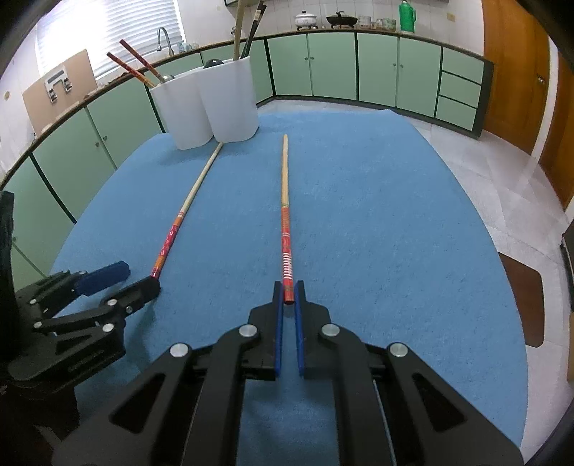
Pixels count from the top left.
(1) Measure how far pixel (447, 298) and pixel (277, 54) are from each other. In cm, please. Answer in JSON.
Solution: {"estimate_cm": 244.1}
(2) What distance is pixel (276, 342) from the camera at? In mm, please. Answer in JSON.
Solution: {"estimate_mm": 72}
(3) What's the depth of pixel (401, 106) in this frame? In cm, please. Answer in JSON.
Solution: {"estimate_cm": 149.8}
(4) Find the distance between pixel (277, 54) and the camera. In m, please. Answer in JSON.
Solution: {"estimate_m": 1.674}
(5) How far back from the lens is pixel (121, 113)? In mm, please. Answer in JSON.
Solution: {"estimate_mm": 907}
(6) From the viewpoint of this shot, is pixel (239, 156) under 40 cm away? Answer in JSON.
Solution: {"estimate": true}
